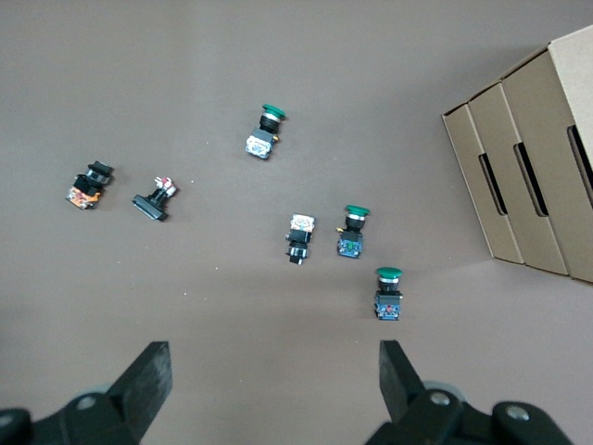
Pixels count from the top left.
What's nearer the camera in this picture, the cardboard box @ 537,167 or point 220,94?
1. the cardboard box @ 537,167 2. point 220,94
Answer:
1
Distance, point 157,378 to point 397,23?
1. 36.0 cm 2. 59.3 cm 3. 13.2 cm 4. 21.8 cm
Answer:
2
Between the cardboard box @ 537,167 and point 220,94, what's the distance?
1. 20.4 cm 2. 44.7 cm
Answer:
2
